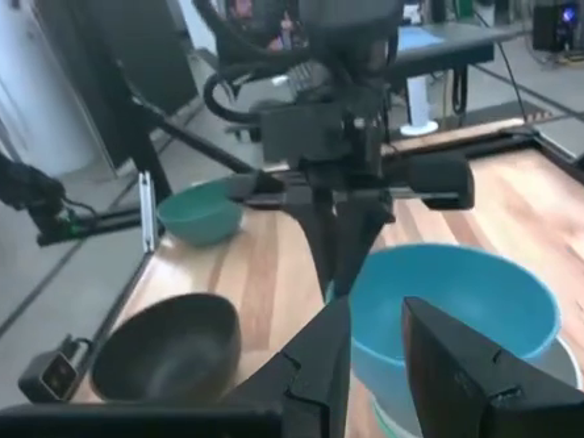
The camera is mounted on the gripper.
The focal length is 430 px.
Which is closer to the end-of-arm tool, the cyan-blue bowl near x=471, y=283 or the black bowl near x=167, y=359?
Answer: the cyan-blue bowl
